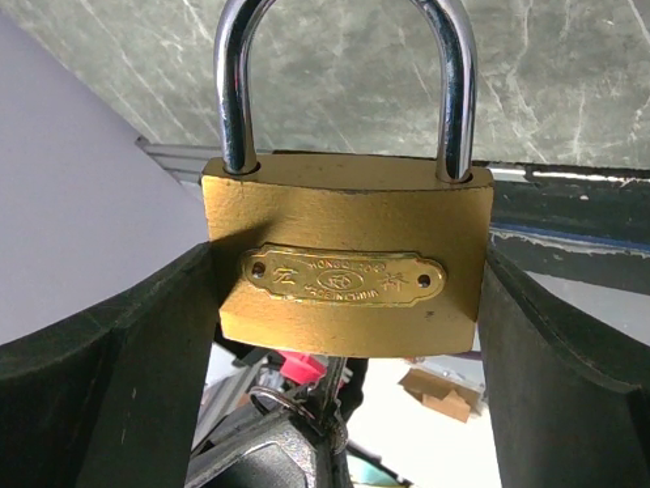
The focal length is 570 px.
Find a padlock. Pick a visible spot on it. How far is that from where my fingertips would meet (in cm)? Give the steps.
Where the fingertips would meet: pixel (349, 253), depth ≈ 14.9 cm
Padlock: pixel (351, 230), depth ≈ 12.9 cm
Ahead = object depth - fingertip depth = 12.9 - 14.9 = -2.0 cm
Right of the fingertips ≈ 0.1 cm
Down from the fingertips ≈ -0.8 cm
Distance = √(ahead² + right² + down²) = √((-2.0)² + 0.1² + (-0.8)²) = 2.2 cm
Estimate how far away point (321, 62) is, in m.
0.341
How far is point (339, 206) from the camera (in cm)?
12.6
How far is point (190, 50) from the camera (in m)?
0.417
